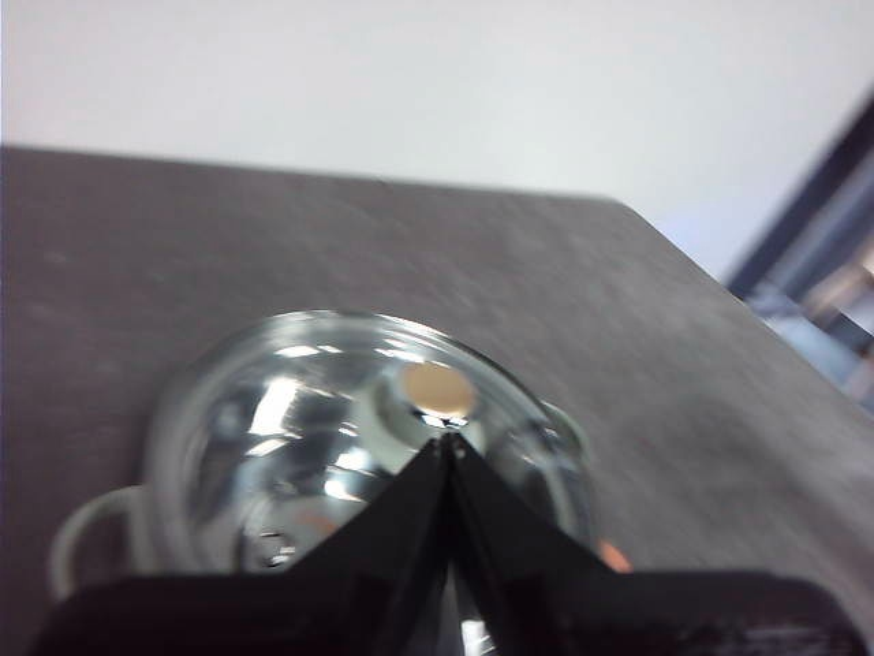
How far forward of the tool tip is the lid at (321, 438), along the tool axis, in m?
That'd be 0.219 metres.
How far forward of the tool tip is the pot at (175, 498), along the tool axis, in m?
That'd be 0.125 metres.
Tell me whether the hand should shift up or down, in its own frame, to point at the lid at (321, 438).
Go down.
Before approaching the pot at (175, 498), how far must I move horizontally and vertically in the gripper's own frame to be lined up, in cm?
Go 12.0 centimetres to the left and 9.4 centimetres down.
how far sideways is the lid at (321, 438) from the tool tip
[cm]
7.6 centimetres to the left, approximately.
